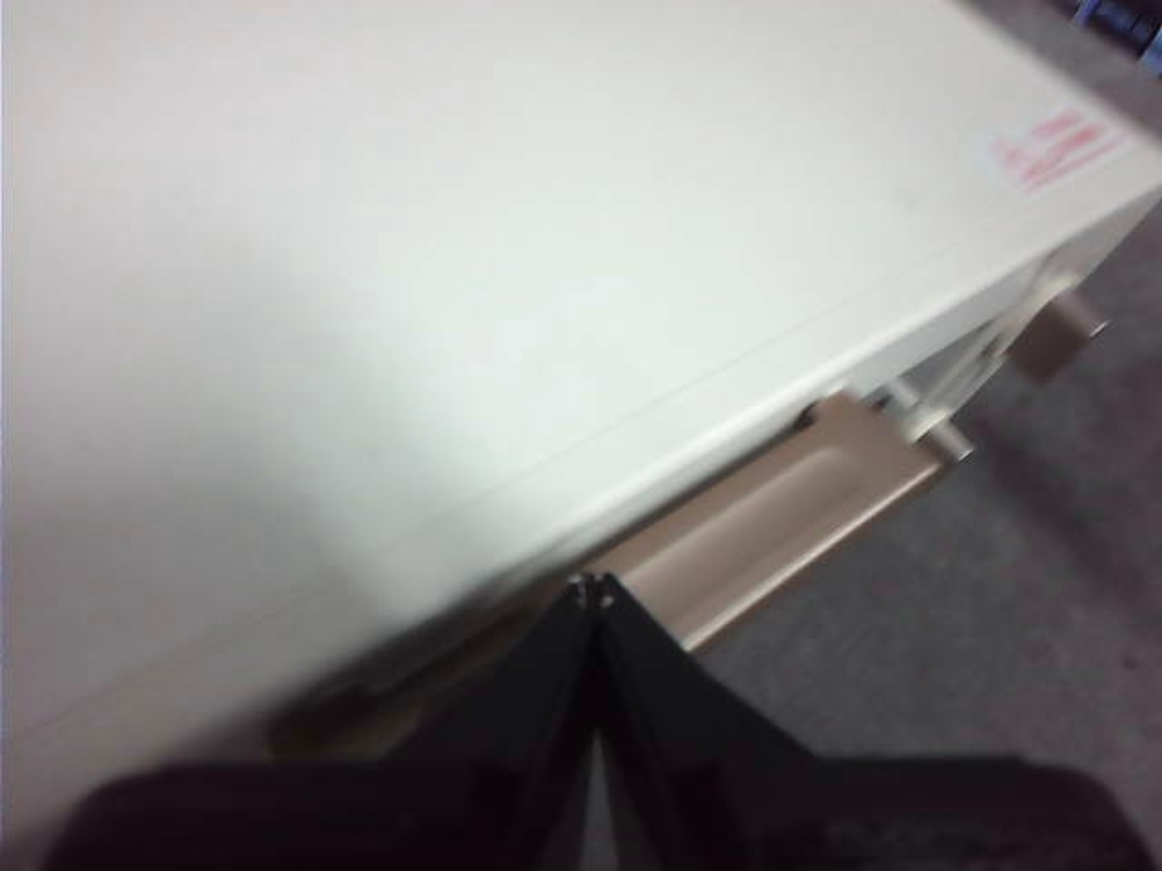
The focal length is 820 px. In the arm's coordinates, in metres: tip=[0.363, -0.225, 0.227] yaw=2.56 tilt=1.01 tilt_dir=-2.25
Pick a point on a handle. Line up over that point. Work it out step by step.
Handle: pixel (779, 516)
Going straight down, the gripper lands at: (592, 658)
Offset right in the picture ≈ 0.039 m
Offset up in the picture ≈ 0.037 m
Picture right, in the arm's axes = (cos(yaw), sin(yaw)) = (cos(2.56), sin(2.56)) = (-0.836, 0.549)
Picture up, in the arm's axes = (-sin(yaw), cos(yaw)) = (-0.549, -0.836)
Move = offset right × picture right + offset up × picture up = 0.039 × (-0.836, 0.549) + 0.037 × (-0.549, -0.836) = (-0.053, -0.010) m
Goal = tip + move = (0.363, -0.225) + (-0.053, -0.010) = (0.310, -0.235) m
Length of the move = √((-0.053)² + (-0.010)²) = 0.054 m
Lined up already (within 0.02 m)? 0.054 ≥ 0.02, so no
